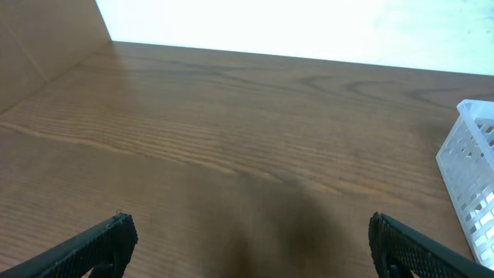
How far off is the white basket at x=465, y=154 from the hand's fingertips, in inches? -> roughly 12.3 inches
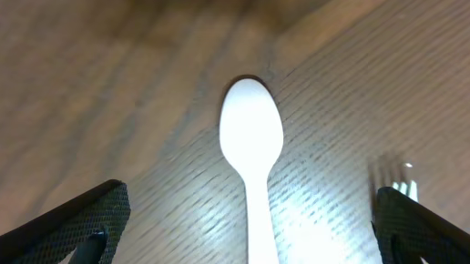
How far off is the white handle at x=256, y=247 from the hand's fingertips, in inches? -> roughly 3.9 inches
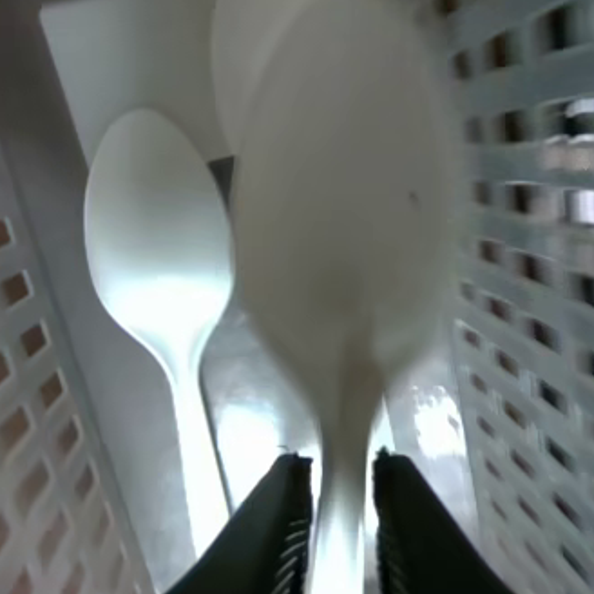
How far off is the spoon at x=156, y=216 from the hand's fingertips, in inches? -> roughly 3.6 inches
